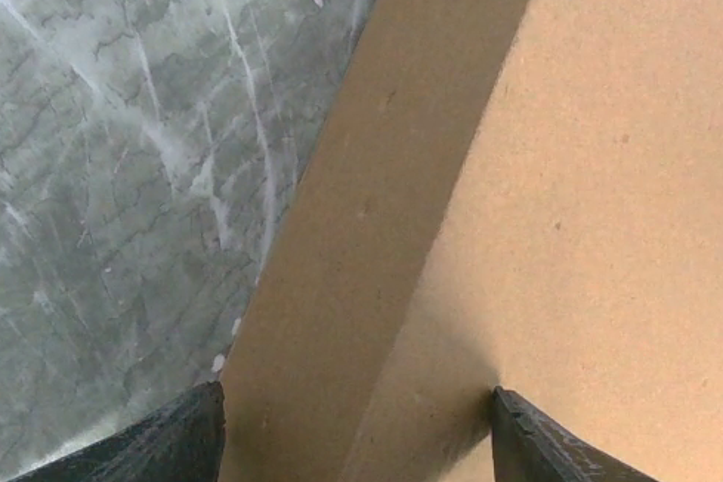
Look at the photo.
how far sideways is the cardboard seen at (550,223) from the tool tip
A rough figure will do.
right by 4 cm
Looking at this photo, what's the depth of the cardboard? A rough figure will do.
roughly 14 cm
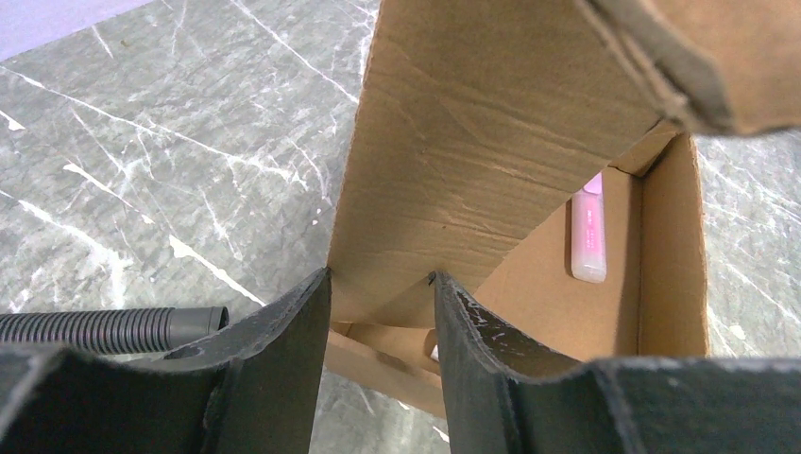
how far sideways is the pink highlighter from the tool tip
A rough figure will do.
right by 14 cm
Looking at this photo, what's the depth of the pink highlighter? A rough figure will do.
roughly 29 cm
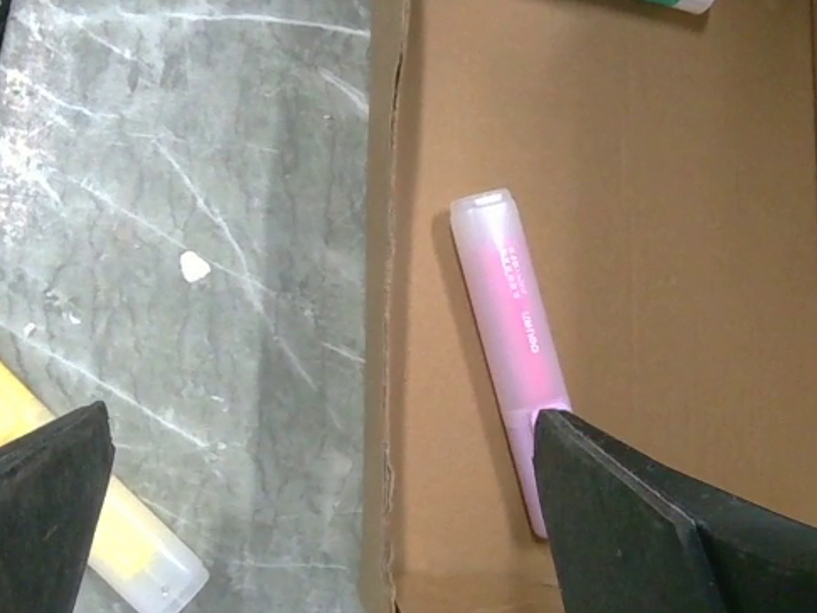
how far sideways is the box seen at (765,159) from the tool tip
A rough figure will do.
right by 16 cm
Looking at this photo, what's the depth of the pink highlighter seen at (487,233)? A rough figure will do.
roughly 24 cm
